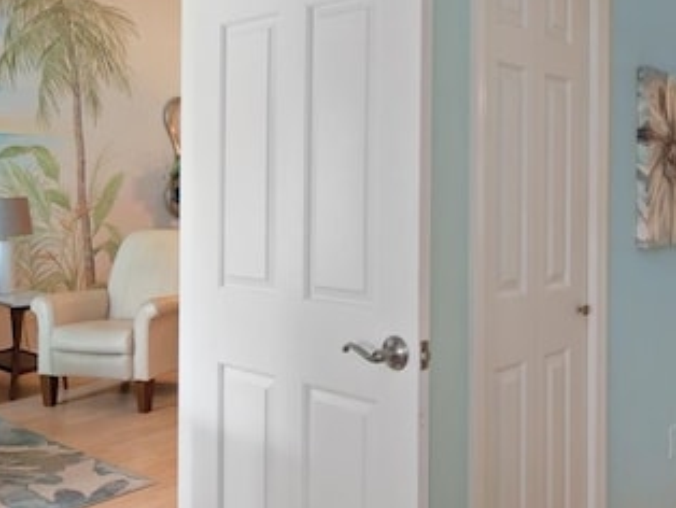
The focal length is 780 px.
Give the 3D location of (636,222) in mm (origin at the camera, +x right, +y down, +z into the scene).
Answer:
(1023, -106, 2567)

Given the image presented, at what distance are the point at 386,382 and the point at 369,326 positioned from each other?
12cm

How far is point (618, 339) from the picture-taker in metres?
2.50

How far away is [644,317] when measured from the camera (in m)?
2.65

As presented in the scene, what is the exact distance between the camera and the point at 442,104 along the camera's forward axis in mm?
1739

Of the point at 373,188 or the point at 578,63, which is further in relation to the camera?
the point at 578,63

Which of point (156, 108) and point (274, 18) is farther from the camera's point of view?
point (156, 108)

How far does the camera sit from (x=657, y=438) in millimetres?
2757

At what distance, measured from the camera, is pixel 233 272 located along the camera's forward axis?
196 cm

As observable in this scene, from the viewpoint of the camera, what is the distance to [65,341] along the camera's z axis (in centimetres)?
491

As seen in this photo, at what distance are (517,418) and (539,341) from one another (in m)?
0.23

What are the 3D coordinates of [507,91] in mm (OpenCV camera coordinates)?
(448, -429, 2007)

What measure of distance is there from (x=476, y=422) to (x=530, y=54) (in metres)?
1.00

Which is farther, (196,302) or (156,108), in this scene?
(156,108)

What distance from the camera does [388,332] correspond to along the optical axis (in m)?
1.57

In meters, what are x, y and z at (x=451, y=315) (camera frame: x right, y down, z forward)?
(0.27, 0.14, 1.80)

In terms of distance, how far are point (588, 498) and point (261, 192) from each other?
1436mm

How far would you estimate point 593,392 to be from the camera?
2.38 metres

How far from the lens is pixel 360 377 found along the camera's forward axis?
5.41ft

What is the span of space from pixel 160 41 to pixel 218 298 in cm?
469

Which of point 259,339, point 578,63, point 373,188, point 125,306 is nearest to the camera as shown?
point 373,188

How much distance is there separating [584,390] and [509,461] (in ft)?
1.48

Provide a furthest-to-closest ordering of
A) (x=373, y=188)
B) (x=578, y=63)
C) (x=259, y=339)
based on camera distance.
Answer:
(x=578, y=63) > (x=259, y=339) > (x=373, y=188)
